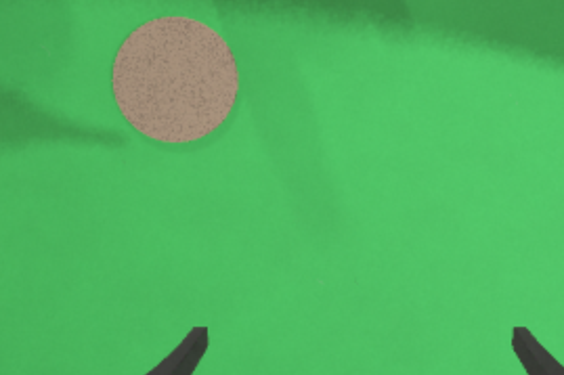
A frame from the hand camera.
Need the left-right offset of the coaster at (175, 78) wrt the fingertips.
(a) left 14 cm
(b) right 14 cm
Answer: (a) left 14 cm
Before approaching the spot at (414, 162), how far must I move horizontally and vertically to be lined up?
(a) left 4 cm, up 2 cm
(b) right 4 cm, up 2 cm
Answer: (b) right 4 cm, up 2 cm
For pointing straight at the coaster, is the needed shift up or down in the camera frame?
(a) up
(b) down
Answer: (a) up
Along the line the hand is pointing, how far ahead of the fingertips does the coaster lie?
(a) 15 cm
(b) 29 cm
(c) 54 cm
(d) 8 cm
Answer: (b) 29 cm
Question for the scene: gripper goes 60 cm ahead in its facing direction — is the spot at (414, 162) still beyond it?
(a) No
(b) Yes
Answer: (a) No
